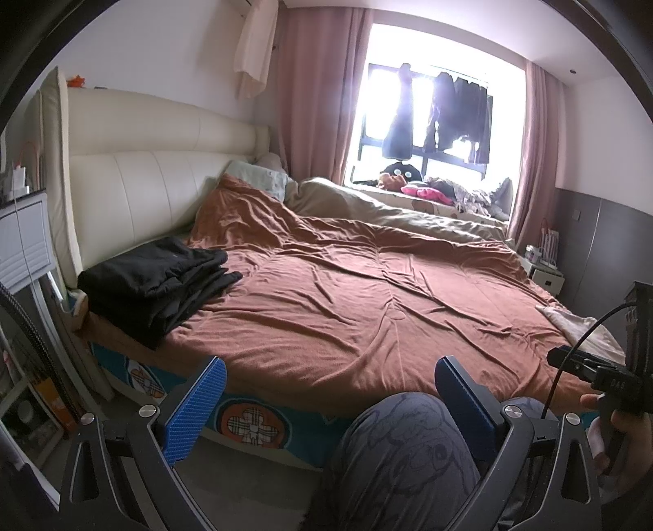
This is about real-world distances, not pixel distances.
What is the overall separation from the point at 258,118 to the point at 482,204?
2061 mm

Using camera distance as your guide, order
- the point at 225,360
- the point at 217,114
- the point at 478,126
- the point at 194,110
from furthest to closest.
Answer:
the point at 478,126
the point at 217,114
the point at 194,110
the point at 225,360

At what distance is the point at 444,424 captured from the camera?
24.3 cm

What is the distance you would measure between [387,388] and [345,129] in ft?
6.111

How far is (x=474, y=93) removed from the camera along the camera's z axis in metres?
1.540

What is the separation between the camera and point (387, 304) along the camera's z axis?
0.623 meters

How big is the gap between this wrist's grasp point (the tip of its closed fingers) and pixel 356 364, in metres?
0.285

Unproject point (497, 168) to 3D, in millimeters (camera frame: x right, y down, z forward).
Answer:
(1734, -1159, 1939)

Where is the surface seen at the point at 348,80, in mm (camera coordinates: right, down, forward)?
(164, -1574, 1483)

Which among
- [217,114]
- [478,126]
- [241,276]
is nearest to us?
[241,276]

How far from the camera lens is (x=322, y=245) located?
1.033m

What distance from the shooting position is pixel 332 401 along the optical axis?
35.7 centimetres

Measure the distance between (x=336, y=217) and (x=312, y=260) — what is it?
56.9cm

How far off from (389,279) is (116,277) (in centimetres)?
72.9

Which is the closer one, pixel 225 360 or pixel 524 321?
pixel 225 360

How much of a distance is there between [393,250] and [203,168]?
1010mm

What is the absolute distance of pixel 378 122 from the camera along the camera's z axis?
2.055 metres

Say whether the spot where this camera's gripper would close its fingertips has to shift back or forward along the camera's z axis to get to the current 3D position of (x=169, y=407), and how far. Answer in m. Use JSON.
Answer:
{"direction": "back", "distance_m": 0.060}

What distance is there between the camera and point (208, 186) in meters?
1.094

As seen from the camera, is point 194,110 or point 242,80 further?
point 242,80

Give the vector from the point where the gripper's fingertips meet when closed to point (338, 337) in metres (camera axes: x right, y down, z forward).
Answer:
(0.022, 0.070, 0.340)

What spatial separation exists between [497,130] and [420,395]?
8.937 feet

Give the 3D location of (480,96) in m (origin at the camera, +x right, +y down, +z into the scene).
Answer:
(1.444, -1.749, 1.533)

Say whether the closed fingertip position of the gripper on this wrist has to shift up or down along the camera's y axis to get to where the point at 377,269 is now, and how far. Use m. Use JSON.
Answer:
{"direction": "up", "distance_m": 0.080}

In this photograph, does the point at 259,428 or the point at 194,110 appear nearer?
the point at 259,428

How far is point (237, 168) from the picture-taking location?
1.268 m

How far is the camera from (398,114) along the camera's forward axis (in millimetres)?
1854
